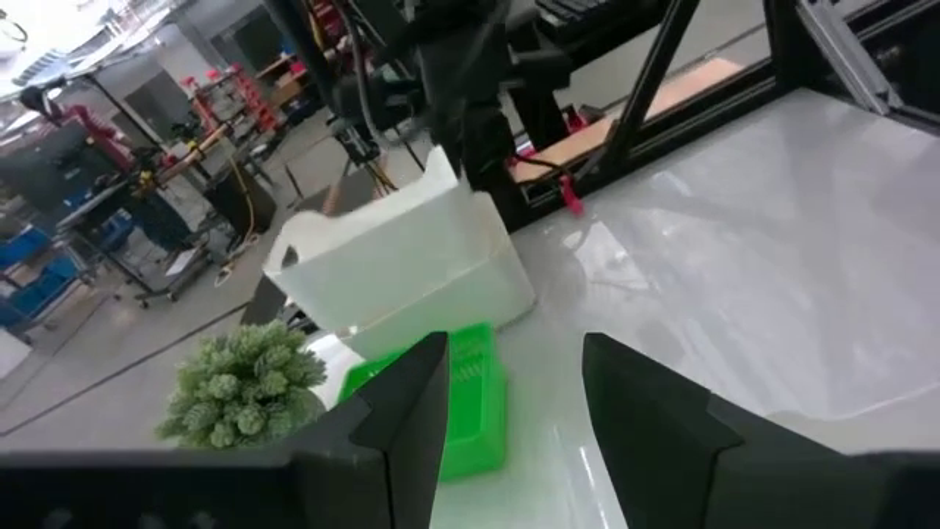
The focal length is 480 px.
From the viewpoint of this photo, the green basket at x=475, y=441 is 32.8cm away.
Horizontally, the green basket at x=475, y=441 is offset from the gripper to the left.
From the end effector fingertips to the small potted plant at x=243, y=398 it is 38.1cm.
